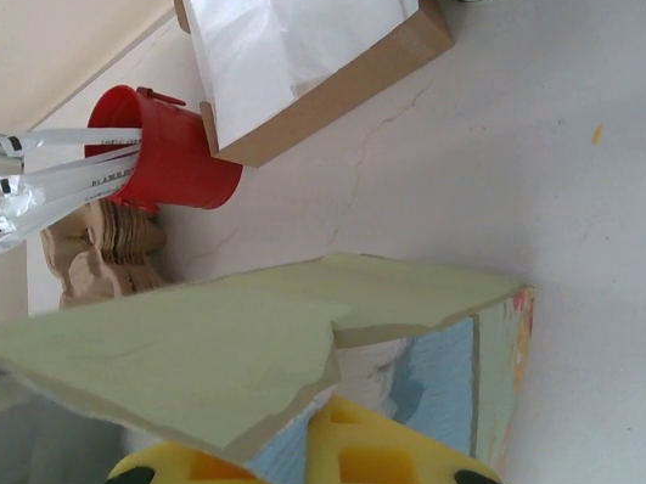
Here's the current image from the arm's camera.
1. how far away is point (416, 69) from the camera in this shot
Maybe 366 mm.
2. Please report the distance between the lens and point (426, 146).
I'd say 358 mm.
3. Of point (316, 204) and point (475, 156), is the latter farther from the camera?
no
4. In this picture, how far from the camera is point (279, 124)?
Approximately 392 mm.
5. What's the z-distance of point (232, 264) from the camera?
The camera is 467 mm from point (232, 264).
